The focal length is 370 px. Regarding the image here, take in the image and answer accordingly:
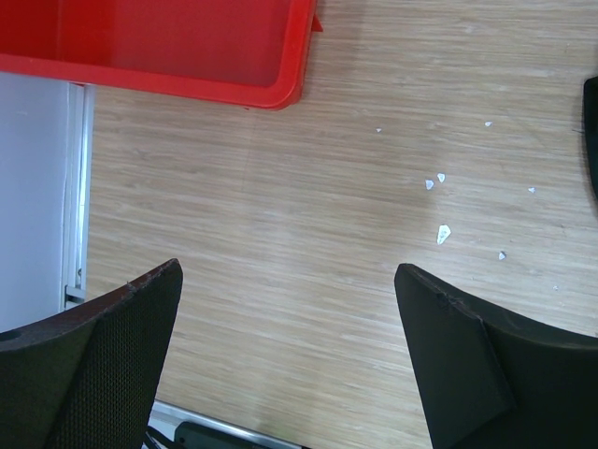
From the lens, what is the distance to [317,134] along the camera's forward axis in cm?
30.9

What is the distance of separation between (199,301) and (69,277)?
173mm

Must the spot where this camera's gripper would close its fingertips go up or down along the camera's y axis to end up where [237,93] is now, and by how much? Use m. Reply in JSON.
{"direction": "up", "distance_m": 0.106}

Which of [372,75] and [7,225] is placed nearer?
[372,75]

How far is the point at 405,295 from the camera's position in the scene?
0.451 ft

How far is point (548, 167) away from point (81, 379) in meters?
0.31

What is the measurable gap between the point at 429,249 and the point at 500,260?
0.176 ft

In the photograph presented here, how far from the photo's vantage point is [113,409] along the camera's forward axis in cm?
9.1

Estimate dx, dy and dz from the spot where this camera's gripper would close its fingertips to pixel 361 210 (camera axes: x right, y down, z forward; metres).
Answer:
(0.055, -0.031, 0.158)

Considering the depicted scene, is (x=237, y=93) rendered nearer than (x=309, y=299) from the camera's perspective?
Yes

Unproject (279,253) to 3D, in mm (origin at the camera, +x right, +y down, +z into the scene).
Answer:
(-18, 25, 330)

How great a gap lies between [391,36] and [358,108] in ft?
0.20

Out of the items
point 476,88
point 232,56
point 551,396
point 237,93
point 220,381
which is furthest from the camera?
point 220,381

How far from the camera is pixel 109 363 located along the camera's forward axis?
0.09 metres

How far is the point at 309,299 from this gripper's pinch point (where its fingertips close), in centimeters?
18.5

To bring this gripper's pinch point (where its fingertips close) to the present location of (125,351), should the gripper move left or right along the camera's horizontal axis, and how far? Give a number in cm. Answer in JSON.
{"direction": "left", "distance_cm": 4.3}

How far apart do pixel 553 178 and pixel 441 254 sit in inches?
3.85

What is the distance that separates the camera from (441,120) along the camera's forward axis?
0.28 m

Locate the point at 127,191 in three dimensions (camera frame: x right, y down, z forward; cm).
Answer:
(-17.1, -3.5, 36.3)

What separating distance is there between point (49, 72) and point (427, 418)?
33.5 cm

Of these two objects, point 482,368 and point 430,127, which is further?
point 430,127

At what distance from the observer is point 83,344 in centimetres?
7.8

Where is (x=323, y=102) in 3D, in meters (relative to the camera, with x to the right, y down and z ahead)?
(0.020, -0.103, 0.305)

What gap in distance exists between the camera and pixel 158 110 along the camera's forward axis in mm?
345

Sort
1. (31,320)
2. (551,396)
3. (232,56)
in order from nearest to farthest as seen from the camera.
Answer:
(551,396), (232,56), (31,320)

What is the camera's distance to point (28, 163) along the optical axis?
38.2cm

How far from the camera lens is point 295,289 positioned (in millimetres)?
330
